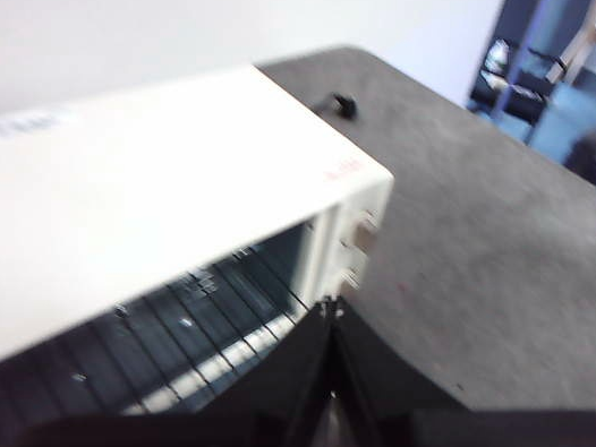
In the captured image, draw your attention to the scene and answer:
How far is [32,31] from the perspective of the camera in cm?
66.5

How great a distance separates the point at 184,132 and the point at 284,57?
0.632 metres

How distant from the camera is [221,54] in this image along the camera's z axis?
34.70 inches

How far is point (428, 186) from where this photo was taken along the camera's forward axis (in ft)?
2.535

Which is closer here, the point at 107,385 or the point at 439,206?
the point at 107,385

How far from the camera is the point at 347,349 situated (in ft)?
0.330

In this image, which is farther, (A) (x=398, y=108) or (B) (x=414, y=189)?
(A) (x=398, y=108)

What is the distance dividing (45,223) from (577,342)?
0.567 meters

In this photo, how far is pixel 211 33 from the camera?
840mm

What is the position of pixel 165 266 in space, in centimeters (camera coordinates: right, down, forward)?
(-8.0, 2.6, 32.0)

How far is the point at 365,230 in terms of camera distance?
43.6 cm

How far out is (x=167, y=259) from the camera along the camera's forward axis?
32.4 cm

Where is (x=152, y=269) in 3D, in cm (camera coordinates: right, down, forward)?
(-8.7, 2.8, 31.7)

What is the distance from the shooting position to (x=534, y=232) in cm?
73.1

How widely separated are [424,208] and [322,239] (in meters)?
0.353

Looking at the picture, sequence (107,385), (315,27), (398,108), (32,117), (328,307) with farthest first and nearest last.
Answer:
(315,27)
(398,108)
(107,385)
(32,117)
(328,307)

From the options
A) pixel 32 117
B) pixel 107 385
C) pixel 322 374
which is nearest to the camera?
pixel 322 374

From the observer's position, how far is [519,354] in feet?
1.862

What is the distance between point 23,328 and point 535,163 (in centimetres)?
82.4

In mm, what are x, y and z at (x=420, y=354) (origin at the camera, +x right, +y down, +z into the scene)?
(132, 141, 549)

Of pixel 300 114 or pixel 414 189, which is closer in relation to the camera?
pixel 300 114

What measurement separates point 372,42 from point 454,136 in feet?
1.270

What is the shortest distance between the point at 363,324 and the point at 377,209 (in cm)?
34.1
